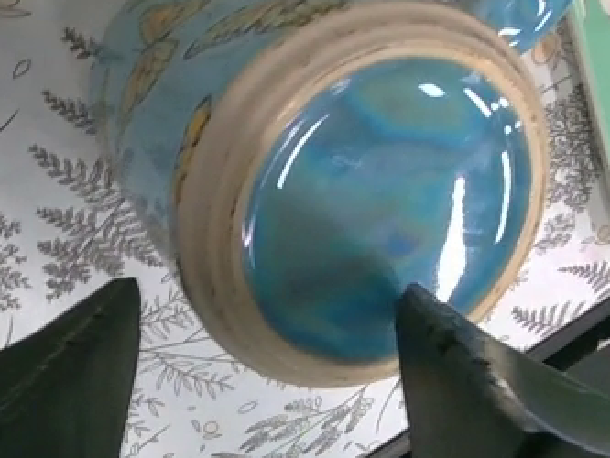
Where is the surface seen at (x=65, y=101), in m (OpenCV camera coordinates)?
(-0.074, -0.039, 0.216)

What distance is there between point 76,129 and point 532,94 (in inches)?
5.55

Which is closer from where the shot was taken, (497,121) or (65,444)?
(65,444)

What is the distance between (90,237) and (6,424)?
16.8cm

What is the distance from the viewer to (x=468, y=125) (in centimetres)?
14.1

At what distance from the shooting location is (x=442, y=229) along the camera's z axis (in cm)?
15.0

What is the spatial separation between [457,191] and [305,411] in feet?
0.60

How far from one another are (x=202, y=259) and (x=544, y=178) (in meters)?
0.07

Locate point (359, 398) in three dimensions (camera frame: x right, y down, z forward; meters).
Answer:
(0.024, 0.074, 0.316)

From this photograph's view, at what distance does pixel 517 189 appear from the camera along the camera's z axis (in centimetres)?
15.0

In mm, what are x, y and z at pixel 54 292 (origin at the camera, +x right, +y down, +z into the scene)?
(-85, 21, 239)

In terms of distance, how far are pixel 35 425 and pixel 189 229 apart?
0.166ft

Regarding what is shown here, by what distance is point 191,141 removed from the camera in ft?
0.41

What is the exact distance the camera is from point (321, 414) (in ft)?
1.02

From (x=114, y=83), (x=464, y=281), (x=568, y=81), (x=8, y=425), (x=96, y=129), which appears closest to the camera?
(x=8, y=425)

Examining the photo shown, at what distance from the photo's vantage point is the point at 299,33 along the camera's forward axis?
0.12 m

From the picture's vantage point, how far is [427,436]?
0.392 feet

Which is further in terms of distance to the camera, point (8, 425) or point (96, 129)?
point (96, 129)

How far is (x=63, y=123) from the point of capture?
21.9 centimetres

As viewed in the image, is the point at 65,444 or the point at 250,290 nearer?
the point at 65,444

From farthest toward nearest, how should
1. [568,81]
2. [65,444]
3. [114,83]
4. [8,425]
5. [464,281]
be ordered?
1. [568,81]
2. [114,83]
3. [464,281]
4. [65,444]
5. [8,425]

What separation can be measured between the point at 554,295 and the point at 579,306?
0.02 meters

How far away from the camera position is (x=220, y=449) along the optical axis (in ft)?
0.97
